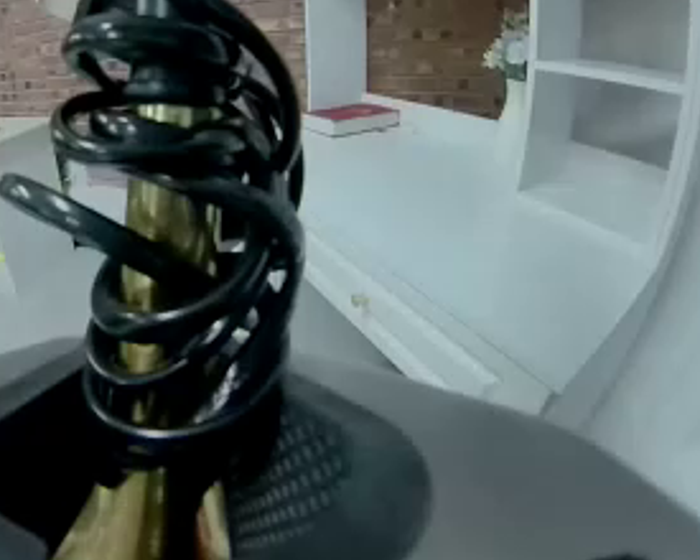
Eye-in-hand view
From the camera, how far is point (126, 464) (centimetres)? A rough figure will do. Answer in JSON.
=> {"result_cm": 8}
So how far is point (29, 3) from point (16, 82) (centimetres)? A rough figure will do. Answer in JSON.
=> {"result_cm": 42}
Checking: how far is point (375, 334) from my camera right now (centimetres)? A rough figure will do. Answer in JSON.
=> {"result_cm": 64}
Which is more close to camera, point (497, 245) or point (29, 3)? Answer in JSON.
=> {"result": "point (497, 245)"}
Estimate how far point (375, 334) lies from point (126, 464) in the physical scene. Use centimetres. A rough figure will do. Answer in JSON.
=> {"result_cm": 57}
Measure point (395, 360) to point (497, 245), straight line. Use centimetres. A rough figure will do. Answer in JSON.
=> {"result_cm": 23}
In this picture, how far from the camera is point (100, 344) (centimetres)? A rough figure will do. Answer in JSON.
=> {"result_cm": 8}
